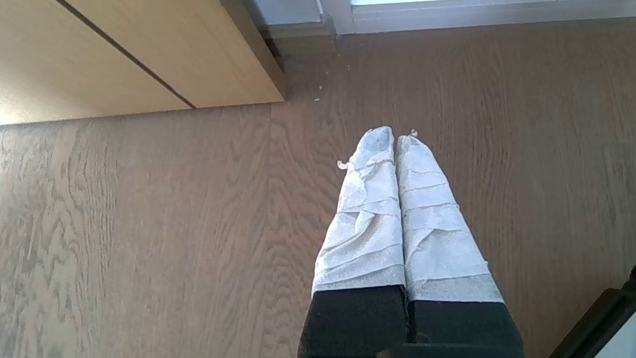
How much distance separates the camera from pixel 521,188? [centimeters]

66.1 centimetres

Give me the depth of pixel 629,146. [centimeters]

64.7 centimetres

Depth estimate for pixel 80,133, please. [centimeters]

80.3 centimetres

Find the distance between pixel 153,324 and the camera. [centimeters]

71.3 centimetres

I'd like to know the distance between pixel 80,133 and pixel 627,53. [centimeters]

97.0 centimetres

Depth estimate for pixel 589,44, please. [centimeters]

69.2 centimetres

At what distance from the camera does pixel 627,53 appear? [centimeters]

67.8 centimetres

